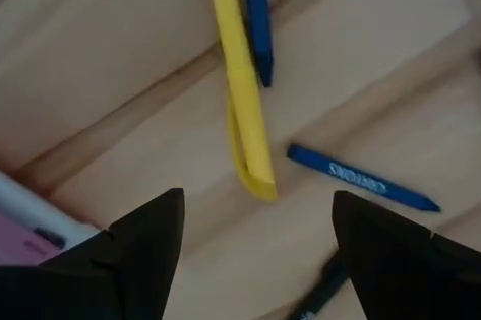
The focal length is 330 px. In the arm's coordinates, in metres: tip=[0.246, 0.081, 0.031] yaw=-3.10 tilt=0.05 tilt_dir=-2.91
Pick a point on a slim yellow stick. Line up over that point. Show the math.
Slim yellow stick: at (242, 93)
Going straight down, the gripper lands at: (253, 166)
Gap right in the picture ~ -0.005 m
Gap up in the picture ~ 0.032 m
Picture right, in the arm's axes = (cos(yaw), sin(yaw)) = (cos(-3.10), sin(-3.10)) = (-0.999, -0.042)
Picture up, in the arm's axes = (-sin(yaw), cos(yaw)) = (0.042, -0.999)
Move = gap right * picture right + gap up * picture up = -0.005 * (-0.999, -0.042) + 0.032 * (0.042, -0.999) = (0.006, -0.032) m
Goal = tip + move = (0.246, 0.081) + (0.006, -0.032) = (0.252, 0.049) m
Length of the move = sqrt(0.006**2 + (-0.032)**2) = 0.033 m
Lined up before the move (within 0.02 m)? 0.033 >= 0.02, so no
